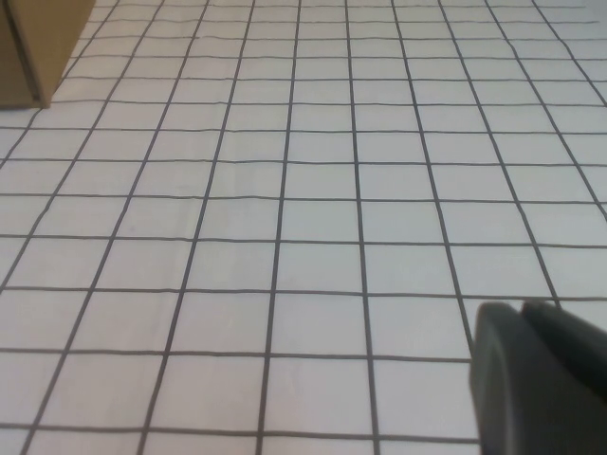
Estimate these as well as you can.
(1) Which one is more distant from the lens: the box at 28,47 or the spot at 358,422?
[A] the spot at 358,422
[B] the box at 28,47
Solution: B
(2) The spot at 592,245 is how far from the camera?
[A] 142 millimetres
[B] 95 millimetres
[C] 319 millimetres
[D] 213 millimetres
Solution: C
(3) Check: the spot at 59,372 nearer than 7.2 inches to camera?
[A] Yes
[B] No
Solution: B
